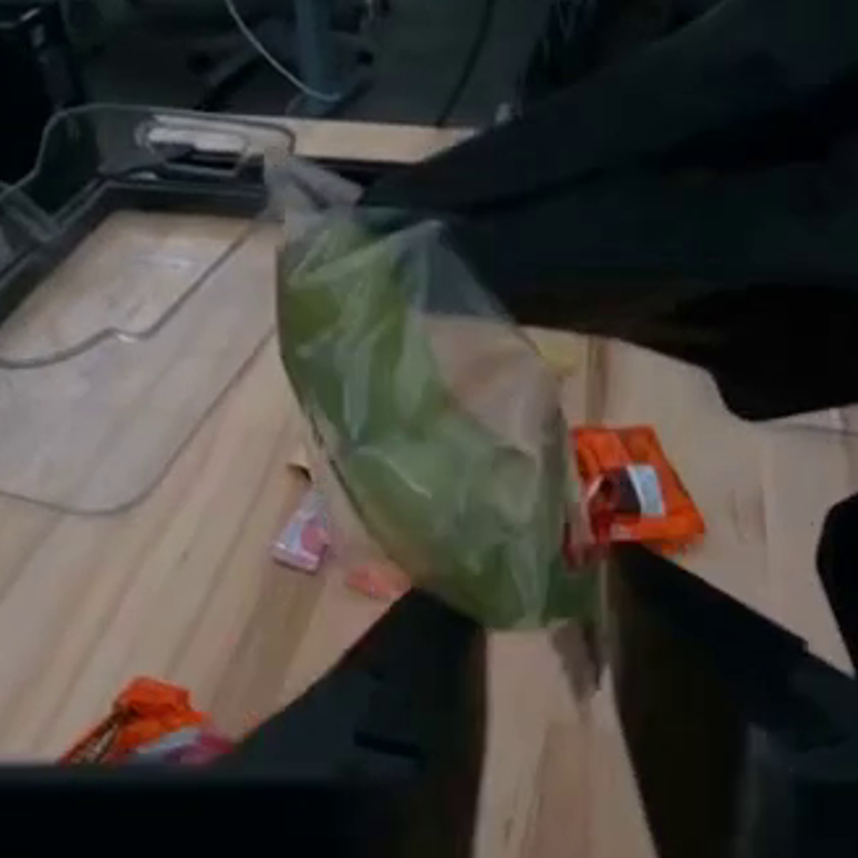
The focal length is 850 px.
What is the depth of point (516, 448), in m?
0.084
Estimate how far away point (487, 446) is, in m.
0.083
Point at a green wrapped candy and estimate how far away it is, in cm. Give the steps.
Pixel: (430, 430)
Edges: (361, 208), (514, 628)
Size in pixels = √((514 − 361)² + (628 − 208)²) = 447 px
True size ≈ 4.5 cm
Distance = focal length × true size ÷ size in pixels = 850 × 4.5 ÷ 447 = 8.6 cm
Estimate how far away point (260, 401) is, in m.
0.489
